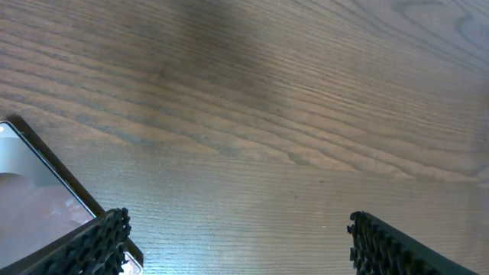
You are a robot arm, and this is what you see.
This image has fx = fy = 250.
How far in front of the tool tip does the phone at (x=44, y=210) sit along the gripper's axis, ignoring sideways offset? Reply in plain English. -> Only counting the approach direction, the phone at (x=44, y=210) is forward of the fingertip plane by 76 mm.
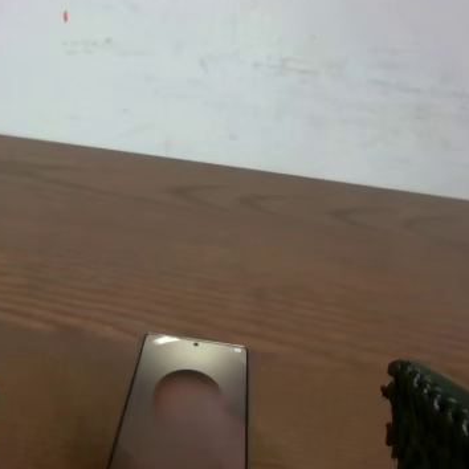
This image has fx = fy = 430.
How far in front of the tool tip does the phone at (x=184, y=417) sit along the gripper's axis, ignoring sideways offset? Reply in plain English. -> Only counting the approach direction, the phone at (x=184, y=417) is forward of the fingertip plane by 120 mm.
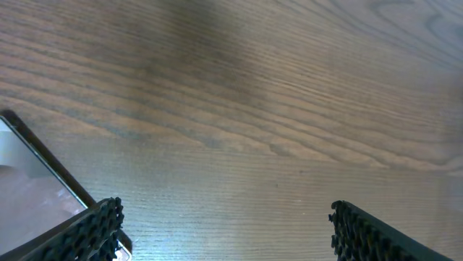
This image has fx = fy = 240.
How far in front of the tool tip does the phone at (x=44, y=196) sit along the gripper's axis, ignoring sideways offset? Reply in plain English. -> Only counting the approach direction, the phone at (x=44, y=196) is forward of the fingertip plane by 78 mm.
